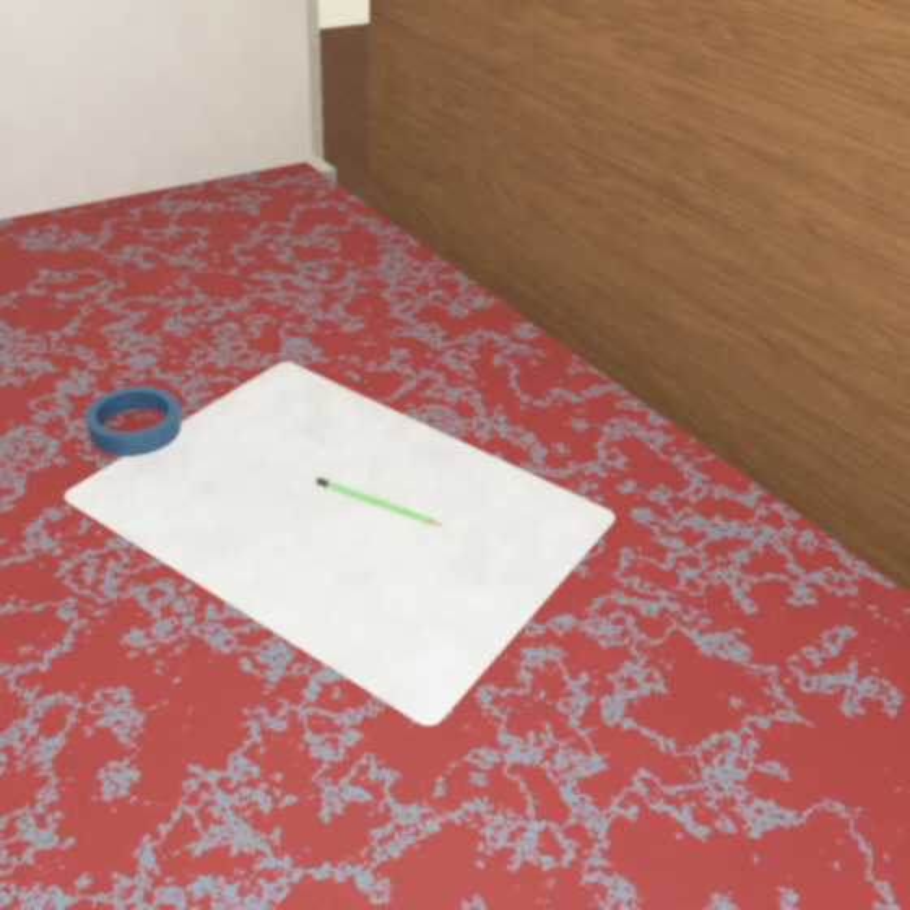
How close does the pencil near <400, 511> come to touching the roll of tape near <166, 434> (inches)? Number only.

6.9

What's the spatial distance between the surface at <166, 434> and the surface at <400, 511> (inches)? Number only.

10.8

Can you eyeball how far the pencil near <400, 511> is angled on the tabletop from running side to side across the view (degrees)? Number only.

25

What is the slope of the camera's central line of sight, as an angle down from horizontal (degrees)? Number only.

38

